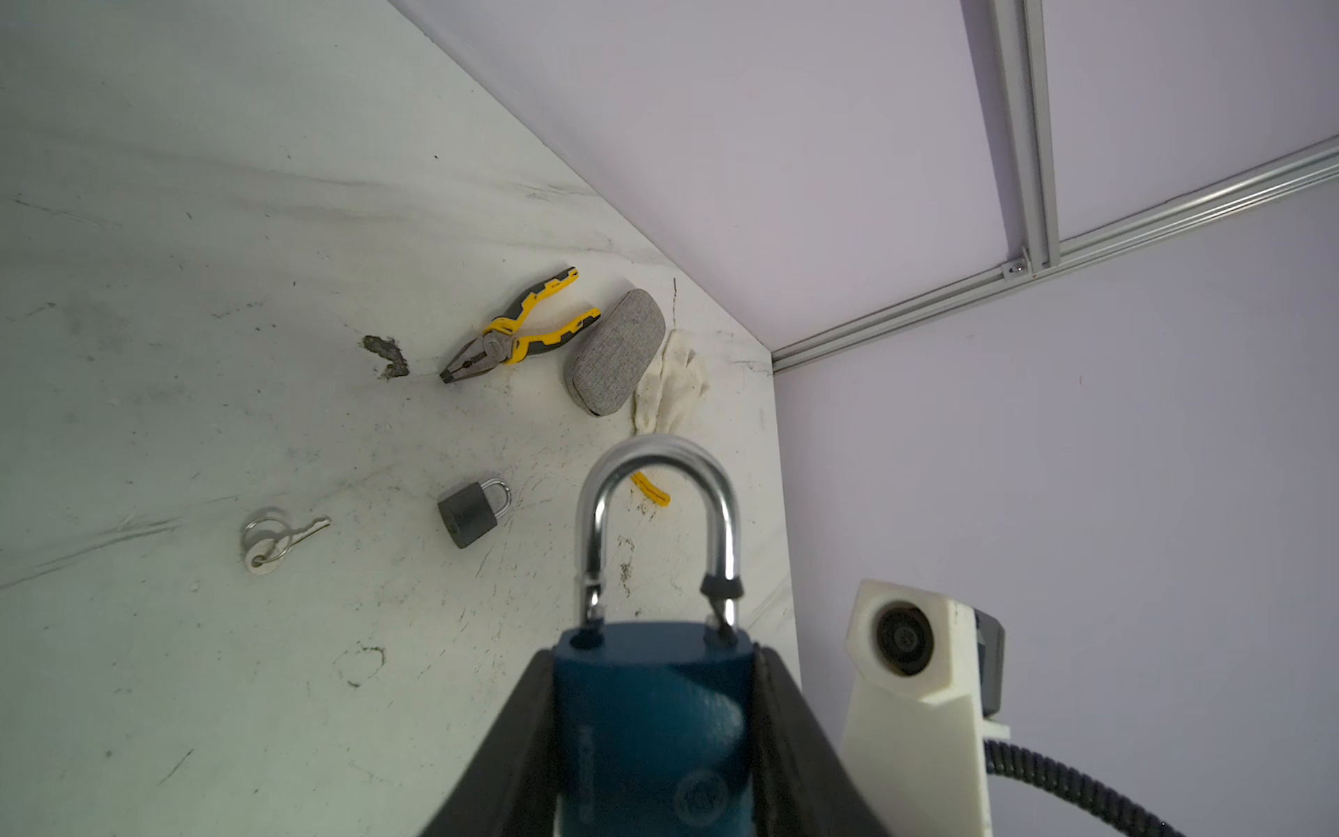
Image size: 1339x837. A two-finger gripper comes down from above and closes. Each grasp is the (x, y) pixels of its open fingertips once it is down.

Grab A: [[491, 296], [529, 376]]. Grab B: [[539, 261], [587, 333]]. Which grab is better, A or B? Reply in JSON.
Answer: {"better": "A", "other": "off_balance"}

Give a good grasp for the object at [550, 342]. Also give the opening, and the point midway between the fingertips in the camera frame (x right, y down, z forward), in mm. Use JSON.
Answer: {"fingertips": [[499, 291], [544, 368]], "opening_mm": 68, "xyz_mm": [-113, -63, 391]}

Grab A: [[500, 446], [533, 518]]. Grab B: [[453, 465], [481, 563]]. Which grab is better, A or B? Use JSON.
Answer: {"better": "B", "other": "misses"}

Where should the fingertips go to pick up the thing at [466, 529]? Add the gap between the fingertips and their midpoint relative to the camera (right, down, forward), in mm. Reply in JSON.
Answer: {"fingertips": [[461, 469], [496, 541]], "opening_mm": 53, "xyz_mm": [-124, 61, 326]}

